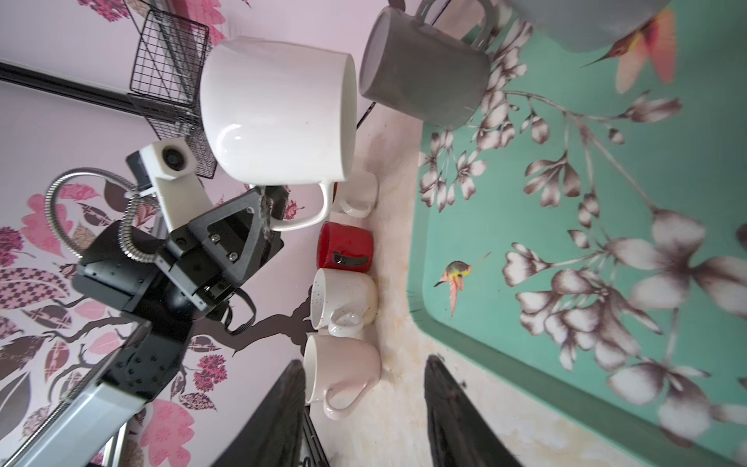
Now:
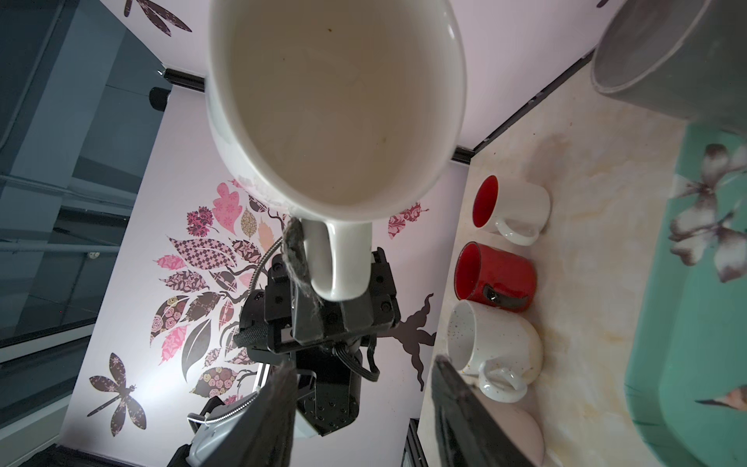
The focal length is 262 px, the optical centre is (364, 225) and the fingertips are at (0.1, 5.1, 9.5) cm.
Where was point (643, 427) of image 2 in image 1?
[414, 313]
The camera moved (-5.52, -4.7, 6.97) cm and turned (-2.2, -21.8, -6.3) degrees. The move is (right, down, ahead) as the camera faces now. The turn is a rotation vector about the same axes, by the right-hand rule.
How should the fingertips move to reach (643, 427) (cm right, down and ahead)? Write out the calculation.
Same point in image 1: (414, 313)
Lens distortion: small
With the camera's turn undone = (414, 313) rotated by (2.2, 21.8, 6.3) degrees = (518, 326)
Disparity in x = 518 − 643 = -125 px
Pixels from centre = 518 − 364 = 154 px
Depth = (focal length × move right − pixels from centre × move ahead) ÷ disparity = (262 × (-5.52) − 154 × 6.97) ÷ (-125) = (-1446.24 − 1073.38) ÷ (-125) = -2519.62 ÷ (-125) = 20.2 cm
Right of the camera ≈ 21.6 cm
Down from the camera ≈ 14.6 cm
Offset = (right, down, depth) − fingertips = (21.6, 14.6, 20.2) − (0.1, 5.1, 9.5) = (21.5, 9.5, 10.7) cm
Would the fingertips close on that exact spot? no
